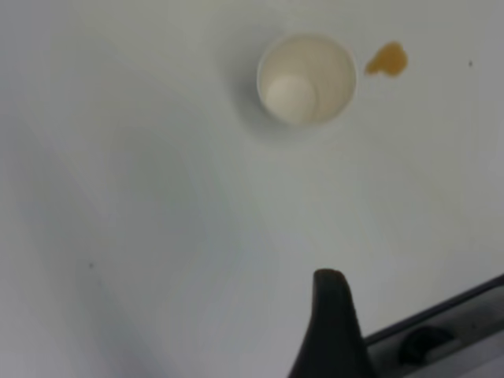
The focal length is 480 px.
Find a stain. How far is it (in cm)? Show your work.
Pixel: (387, 60)
Endpoints: (376, 53), (400, 73)
Apparent size = √((400 − 376)² + (73 − 53)²) = 31 px
Real size ≈ 3.6 cm
Depth = focal length × real size ÷ apparent size = 480 × 3.6 ÷ 31 = 55.7 cm
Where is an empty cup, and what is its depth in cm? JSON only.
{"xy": [305, 79], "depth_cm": 55.0}
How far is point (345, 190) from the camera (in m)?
0.556
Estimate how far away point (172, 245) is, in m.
0.545
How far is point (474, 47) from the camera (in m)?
0.561
